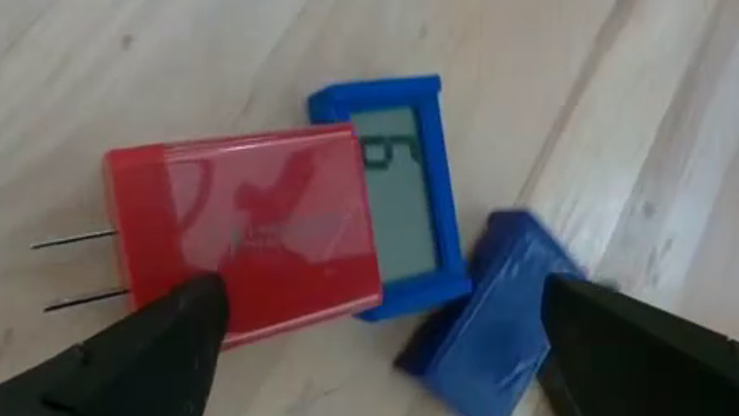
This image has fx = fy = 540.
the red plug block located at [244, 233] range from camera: 101 mm.
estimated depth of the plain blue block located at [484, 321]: 155 mm.
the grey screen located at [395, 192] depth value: 140 mm.
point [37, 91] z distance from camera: 104 mm.
